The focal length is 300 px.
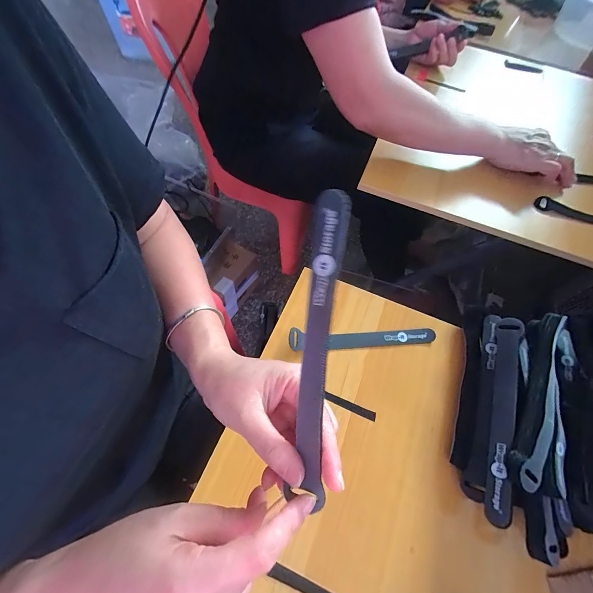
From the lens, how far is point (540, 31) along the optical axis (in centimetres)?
136.9

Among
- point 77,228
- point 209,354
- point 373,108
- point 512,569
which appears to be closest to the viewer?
point 77,228

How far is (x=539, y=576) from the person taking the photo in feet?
0.970

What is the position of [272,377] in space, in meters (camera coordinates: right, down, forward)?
(-0.017, 0.059, 0.218)

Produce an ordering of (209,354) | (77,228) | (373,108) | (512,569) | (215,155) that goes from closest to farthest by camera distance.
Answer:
(77,228), (209,354), (512,569), (373,108), (215,155)

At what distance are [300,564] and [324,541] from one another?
0.029 metres

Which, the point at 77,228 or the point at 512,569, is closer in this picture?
the point at 77,228

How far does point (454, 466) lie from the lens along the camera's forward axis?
0.333 m

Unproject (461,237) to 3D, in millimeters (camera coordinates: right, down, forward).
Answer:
(395, -140, 722)

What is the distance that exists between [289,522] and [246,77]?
0.824m

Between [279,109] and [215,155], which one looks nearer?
[279,109]

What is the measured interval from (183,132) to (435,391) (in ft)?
3.722

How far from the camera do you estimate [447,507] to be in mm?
314

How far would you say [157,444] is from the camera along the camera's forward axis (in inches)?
13.13

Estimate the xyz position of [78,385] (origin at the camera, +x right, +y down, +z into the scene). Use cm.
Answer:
(-13.7, 5.6, 18.9)

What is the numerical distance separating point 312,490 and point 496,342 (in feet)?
0.941

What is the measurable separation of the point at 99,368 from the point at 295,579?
256mm

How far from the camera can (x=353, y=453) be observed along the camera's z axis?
326 millimetres

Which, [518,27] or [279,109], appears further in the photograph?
[518,27]

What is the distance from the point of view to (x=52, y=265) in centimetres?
17.3

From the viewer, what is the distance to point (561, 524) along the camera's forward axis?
0.285 m

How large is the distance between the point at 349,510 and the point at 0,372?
0.308 meters

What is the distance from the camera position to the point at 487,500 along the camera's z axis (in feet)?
0.926
